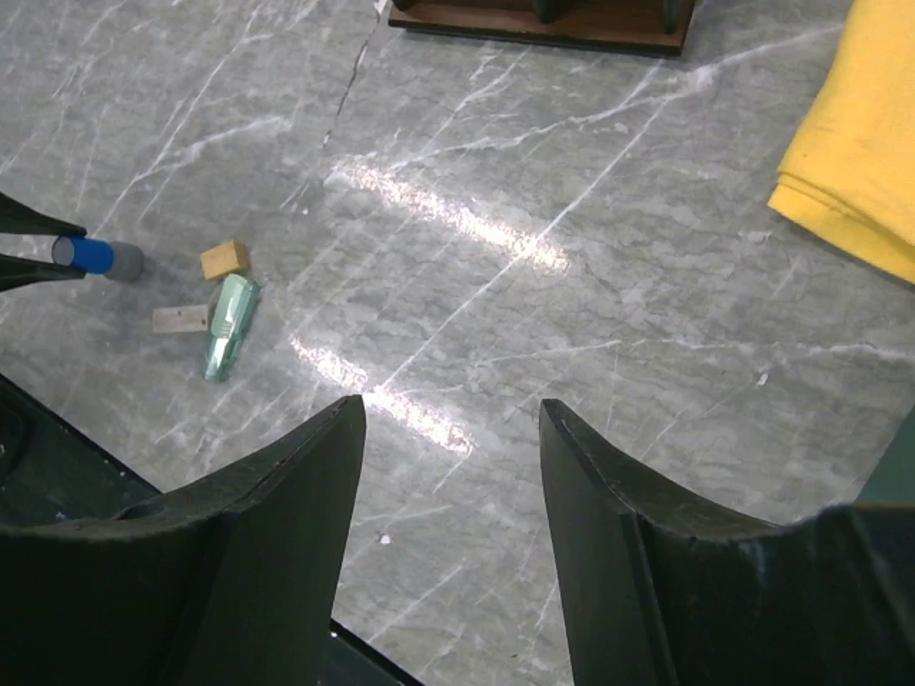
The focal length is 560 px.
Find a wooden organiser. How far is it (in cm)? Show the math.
Position in the image: (608, 25)
Edge pixels: (395, 27), (688, 27)
Apparent size = 688 - 395 = 293 px
Actual size ~ 19.4 cm
Distance = focal length * actual size / apparent size = 560 * 19.4 / 293 = 37.1 cm
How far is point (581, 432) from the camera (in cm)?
11.4
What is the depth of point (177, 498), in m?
0.082
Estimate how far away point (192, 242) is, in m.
0.452
